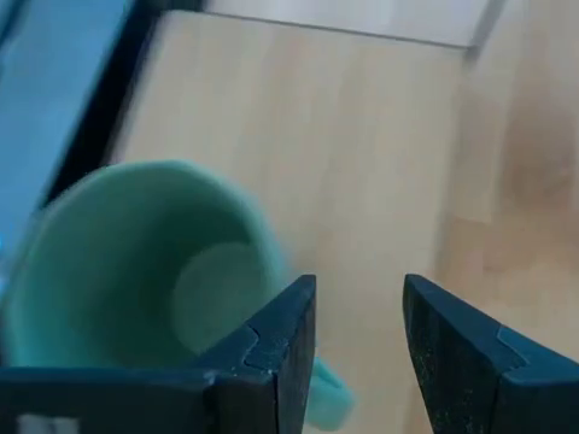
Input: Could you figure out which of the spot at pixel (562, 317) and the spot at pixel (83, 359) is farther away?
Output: spot at pixel (562, 317)
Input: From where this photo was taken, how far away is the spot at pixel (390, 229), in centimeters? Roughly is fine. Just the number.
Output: 21
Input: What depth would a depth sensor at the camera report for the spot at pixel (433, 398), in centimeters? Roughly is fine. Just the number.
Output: 8
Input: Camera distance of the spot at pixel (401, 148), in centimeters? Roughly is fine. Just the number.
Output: 21
